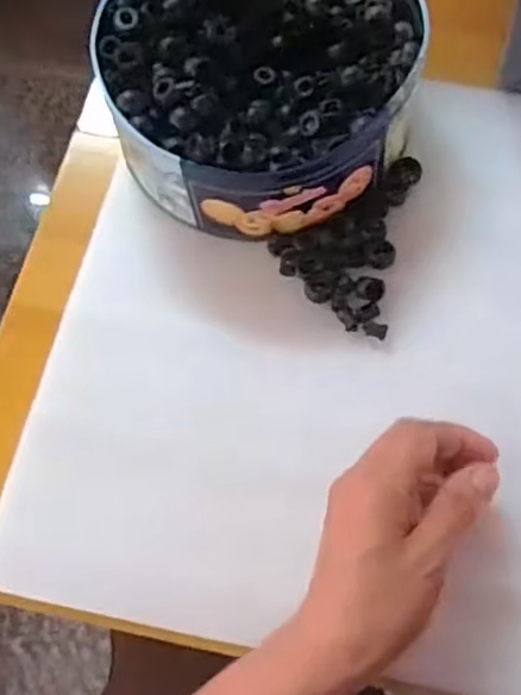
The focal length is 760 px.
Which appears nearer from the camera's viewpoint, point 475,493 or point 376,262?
point 475,493

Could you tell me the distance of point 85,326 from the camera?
45.7 centimetres

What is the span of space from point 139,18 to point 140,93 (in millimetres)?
48

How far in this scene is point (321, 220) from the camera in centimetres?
45.3

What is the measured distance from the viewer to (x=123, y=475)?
0.448 meters

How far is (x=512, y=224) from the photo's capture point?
0.462 m

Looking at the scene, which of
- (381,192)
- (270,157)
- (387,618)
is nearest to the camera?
(387,618)

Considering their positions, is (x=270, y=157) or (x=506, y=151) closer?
(x=270, y=157)

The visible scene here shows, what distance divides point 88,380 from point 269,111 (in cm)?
19.1

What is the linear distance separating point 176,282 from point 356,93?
15.9 cm

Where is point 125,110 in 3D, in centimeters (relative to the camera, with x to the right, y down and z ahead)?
(-7.4, -13.1, 42.6)

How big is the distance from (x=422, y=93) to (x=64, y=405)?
0.968 ft

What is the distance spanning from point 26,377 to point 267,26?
0.879ft

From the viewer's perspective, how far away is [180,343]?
46.9cm

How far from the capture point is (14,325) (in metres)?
0.467

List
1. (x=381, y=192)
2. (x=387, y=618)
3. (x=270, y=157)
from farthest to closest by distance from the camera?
(x=381, y=192) > (x=270, y=157) > (x=387, y=618)

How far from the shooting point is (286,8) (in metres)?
0.489

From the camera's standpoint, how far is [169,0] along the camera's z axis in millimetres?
445

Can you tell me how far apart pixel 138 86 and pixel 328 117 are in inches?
4.36

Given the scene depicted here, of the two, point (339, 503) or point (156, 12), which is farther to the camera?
point (156, 12)

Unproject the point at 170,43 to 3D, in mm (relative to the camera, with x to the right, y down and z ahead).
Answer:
(-51, -172, 434)

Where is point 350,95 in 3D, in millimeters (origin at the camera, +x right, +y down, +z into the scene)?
(55, -153, 461)

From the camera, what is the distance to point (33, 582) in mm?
415
